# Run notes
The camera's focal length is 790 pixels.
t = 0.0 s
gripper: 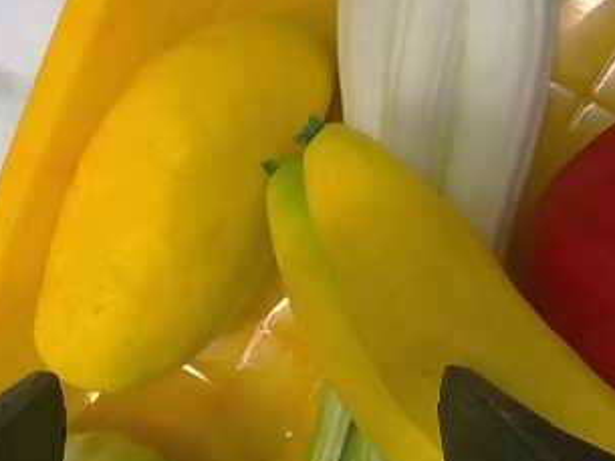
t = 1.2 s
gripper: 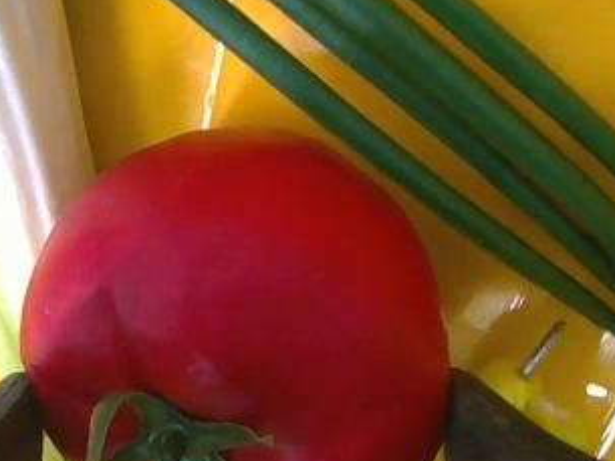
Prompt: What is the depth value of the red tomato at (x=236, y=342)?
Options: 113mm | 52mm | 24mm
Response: 113mm

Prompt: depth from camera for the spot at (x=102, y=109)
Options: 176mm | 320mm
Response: 176mm

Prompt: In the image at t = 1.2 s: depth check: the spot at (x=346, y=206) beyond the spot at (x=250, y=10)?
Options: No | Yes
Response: No

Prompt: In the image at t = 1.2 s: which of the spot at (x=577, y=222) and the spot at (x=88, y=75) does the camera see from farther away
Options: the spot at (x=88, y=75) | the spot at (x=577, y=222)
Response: the spot at (x=88, y=75)

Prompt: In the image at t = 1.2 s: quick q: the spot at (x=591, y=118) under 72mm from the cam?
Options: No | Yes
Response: No

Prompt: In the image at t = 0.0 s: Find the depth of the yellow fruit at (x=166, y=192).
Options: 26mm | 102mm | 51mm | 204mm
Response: 204mm

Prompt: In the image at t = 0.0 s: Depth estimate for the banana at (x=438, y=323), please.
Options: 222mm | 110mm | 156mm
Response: 156mm

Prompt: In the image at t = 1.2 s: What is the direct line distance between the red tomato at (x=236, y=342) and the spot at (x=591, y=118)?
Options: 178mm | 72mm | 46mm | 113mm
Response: 72mm

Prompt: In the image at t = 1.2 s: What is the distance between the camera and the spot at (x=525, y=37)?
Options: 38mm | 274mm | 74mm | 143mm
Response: 143mm

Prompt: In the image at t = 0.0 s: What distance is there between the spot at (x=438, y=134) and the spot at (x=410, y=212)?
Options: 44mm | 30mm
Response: 44mm

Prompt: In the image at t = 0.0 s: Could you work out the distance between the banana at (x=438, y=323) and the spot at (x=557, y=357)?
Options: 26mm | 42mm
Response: 26mm

